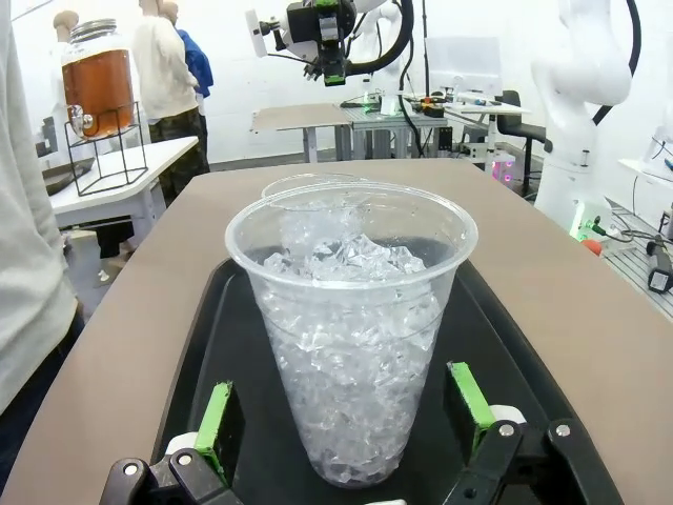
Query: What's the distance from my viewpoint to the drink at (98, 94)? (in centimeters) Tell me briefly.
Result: The distance between the lens and the drink at (98, 94) is 63 centimeters.
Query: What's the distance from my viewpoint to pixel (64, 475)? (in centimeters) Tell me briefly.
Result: The distance between the lens and pixel (64, 475) is 18 centimeters.
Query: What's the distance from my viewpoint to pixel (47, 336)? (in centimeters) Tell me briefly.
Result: The distance between the lens and pixel (47, 336) is 35 centimeters.
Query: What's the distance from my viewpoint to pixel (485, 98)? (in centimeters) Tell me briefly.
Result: The distance between the lens and pixel (485, 98) is 218 centimeters.
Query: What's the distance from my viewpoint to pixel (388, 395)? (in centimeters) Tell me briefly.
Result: The distance between the lens and pixel (388, 395) is 14 centimeters.
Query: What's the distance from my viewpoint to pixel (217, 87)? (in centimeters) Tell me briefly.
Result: The distance between the lens and pixel (217, 87) is 326 centimeters.
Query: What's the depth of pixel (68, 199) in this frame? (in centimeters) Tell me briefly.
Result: Pixel (68, 199) sits 70 centimeters from the camera.
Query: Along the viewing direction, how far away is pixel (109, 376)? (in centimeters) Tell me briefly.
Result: The camera is separated from pixel (109, 376) by 27 centimeters.
